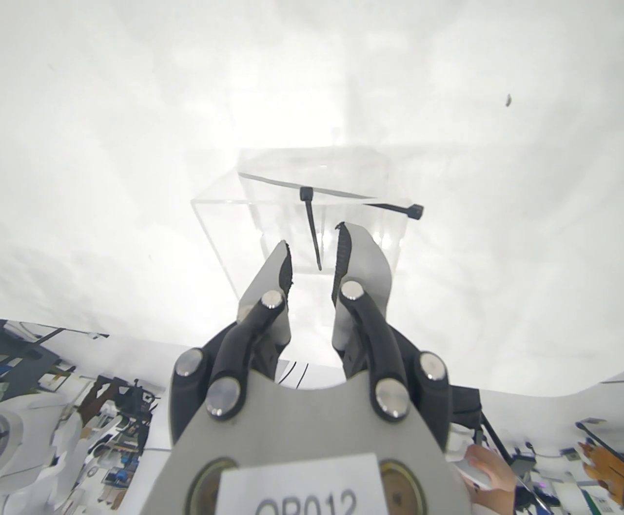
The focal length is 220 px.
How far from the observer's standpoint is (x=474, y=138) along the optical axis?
103 millimetres

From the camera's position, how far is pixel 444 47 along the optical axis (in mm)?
85

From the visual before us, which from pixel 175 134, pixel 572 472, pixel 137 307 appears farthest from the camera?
pixel 572 472

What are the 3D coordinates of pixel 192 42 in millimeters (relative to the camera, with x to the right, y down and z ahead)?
(-59, -86, 94)

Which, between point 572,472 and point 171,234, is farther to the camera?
point 572,472

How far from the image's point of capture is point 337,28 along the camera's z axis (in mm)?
86

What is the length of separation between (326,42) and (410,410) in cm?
13.1

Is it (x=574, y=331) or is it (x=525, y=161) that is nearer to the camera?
(x=525, y=161)

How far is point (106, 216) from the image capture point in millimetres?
171

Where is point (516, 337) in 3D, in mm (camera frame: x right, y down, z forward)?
(164, 84, 190)

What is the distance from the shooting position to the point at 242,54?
3.73 inches

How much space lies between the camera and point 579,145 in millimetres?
99

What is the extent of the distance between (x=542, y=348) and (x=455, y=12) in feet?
0.846

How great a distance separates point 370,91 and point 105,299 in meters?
0.364

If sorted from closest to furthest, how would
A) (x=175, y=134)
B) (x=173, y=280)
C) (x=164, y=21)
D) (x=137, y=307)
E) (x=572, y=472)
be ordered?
(x=164, y=21)
(x=175, y=134)
(x=173, y=280)
(x=137, y=307)
(x=572, y=472)

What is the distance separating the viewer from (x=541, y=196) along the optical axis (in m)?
0.115

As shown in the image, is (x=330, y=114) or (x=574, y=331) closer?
(x=330, y=114)

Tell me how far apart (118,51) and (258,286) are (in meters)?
0.125

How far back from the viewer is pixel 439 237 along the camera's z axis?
0.456 ft

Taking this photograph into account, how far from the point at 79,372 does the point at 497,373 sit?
4.259 meters

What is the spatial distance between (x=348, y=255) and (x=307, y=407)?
2.35 inches

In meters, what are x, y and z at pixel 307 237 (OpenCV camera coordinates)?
(-0.015, -0.002, 0.155)

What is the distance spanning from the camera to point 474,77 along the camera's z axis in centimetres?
8.9
